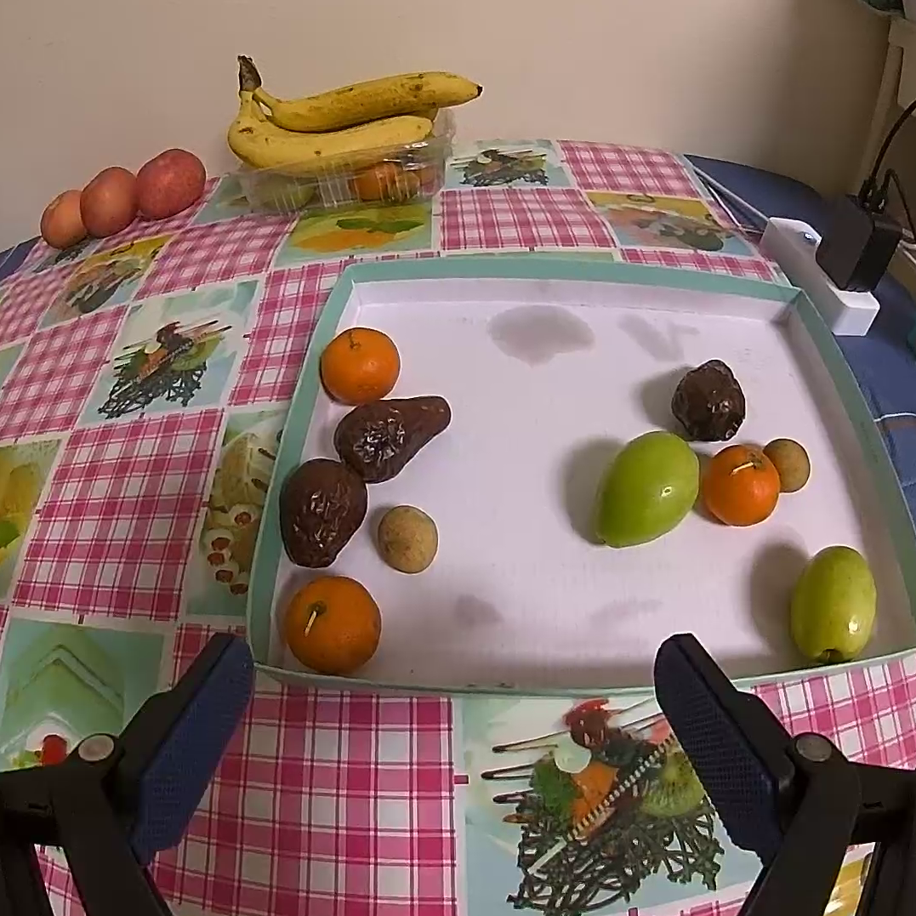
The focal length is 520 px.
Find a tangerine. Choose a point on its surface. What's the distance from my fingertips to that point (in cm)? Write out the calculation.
Where the fingertips would meet: pixel (454, 638), depth ≈ 12.9 cm
Tangerine: pixel (332, 622), depth ≈ 17.5 cm
Forward = object depth - fingertip depth = 17.5 - 12.9 = 4.6 cm
Right of the fingertips ≈ -4.2 cm
Down from the fingertips ≈ 0.8 cm
Straight-line distance = sqrt(forward^2 + right^2 + down^2) = sqrt(4.6^2 + (-4.2)^2 + 0.8^2) = 6.3 cm
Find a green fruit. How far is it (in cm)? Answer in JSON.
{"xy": [833, 604], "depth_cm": 15.8}
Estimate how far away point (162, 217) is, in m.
0.428
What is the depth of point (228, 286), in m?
0.332
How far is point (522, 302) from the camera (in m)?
0.296
